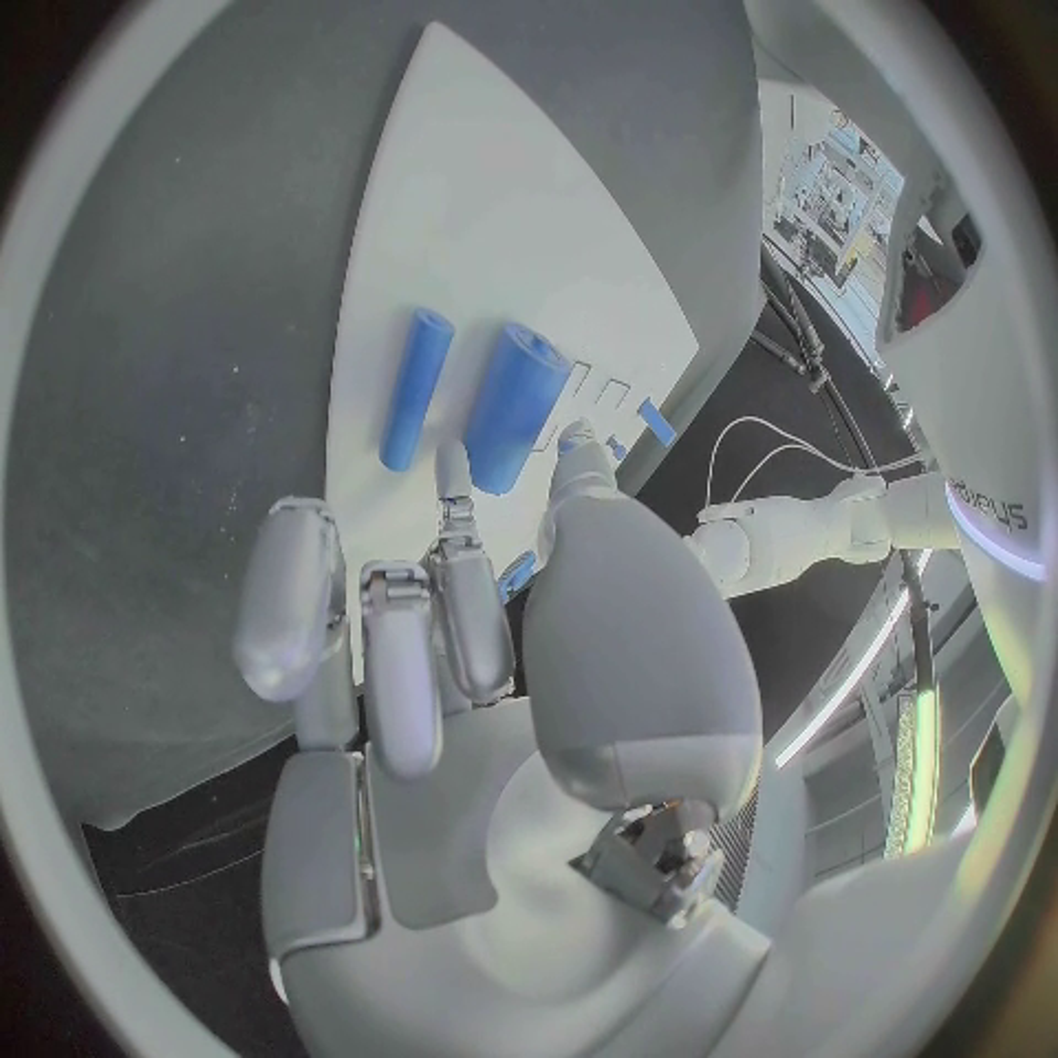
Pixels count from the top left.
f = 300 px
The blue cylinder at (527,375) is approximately 1.2 inches in width.
